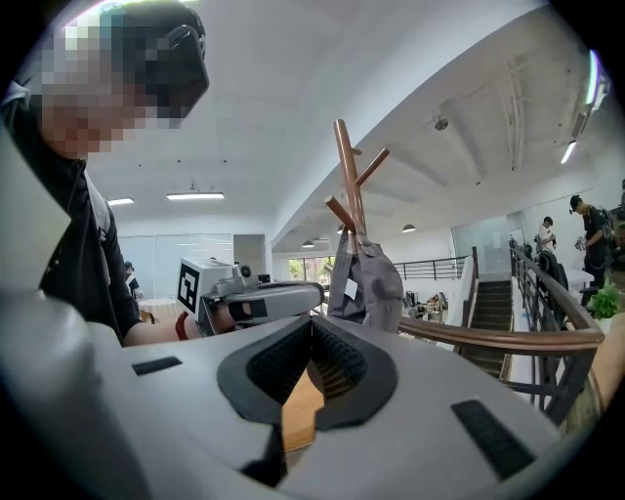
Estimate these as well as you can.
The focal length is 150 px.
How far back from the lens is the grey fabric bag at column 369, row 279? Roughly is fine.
0.2 m.
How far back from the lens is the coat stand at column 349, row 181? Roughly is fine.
0.3 m.
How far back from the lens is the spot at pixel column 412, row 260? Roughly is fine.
6.1 m.
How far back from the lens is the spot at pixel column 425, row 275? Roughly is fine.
5.6 m.
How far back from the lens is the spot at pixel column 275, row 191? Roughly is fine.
3.8 m.
